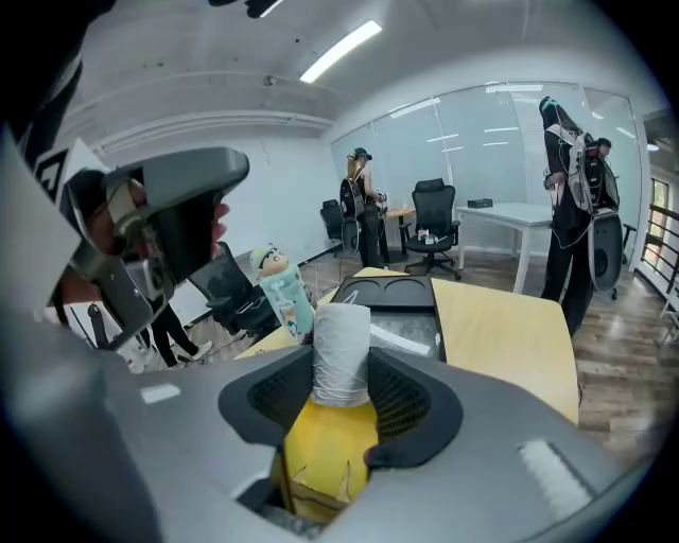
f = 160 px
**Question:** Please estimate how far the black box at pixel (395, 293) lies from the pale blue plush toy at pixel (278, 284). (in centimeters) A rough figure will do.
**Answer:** Approximately 20 cm.

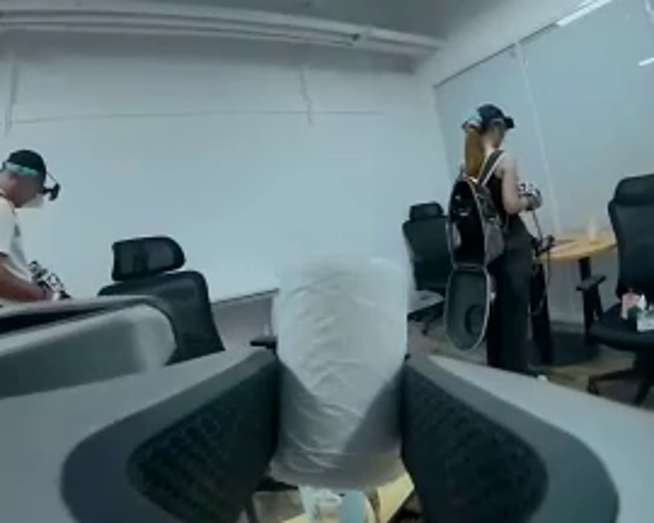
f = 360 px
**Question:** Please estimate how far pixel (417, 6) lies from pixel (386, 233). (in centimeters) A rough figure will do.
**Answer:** Approximately 229 cm.

